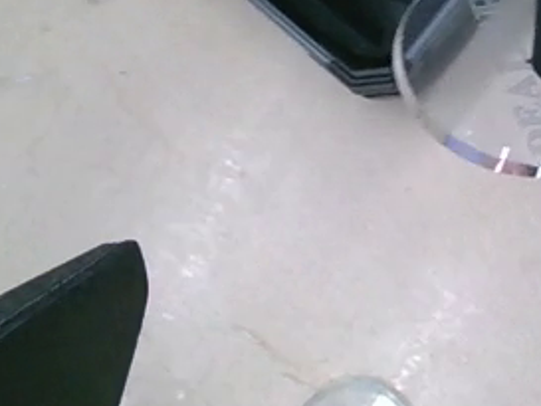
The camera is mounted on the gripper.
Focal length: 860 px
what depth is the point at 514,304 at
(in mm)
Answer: 371 millimeters
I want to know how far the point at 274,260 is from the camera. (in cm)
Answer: 40.9 centimeters
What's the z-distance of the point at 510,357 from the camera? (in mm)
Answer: 373 millimeters
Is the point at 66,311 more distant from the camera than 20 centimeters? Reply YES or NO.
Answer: NO
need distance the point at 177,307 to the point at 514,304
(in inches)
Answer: 6.3 inches
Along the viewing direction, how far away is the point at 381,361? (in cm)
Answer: 39.3 centimeters
